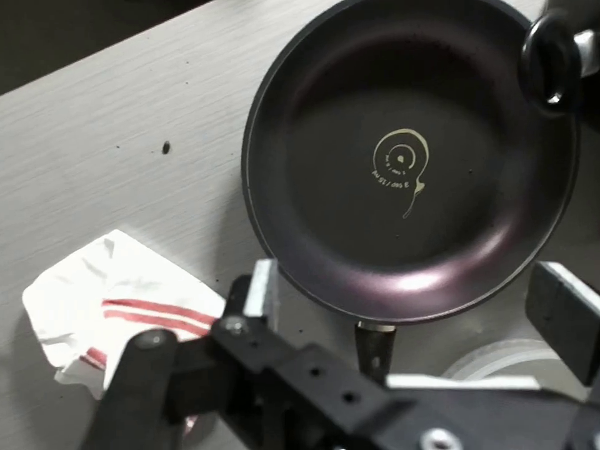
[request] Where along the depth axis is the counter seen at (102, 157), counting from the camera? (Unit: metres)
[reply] Somewhere near 0.444 metres.
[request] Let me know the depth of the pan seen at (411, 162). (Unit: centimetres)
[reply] Roughly 45.8 centimetres.
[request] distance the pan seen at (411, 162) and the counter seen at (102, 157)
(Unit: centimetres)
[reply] I'd say 30.1 centimetres.
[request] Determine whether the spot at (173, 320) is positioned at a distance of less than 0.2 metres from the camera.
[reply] no
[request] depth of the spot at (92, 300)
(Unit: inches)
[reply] Approximately 18.6 inches.
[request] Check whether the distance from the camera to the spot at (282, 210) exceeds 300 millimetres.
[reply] yes
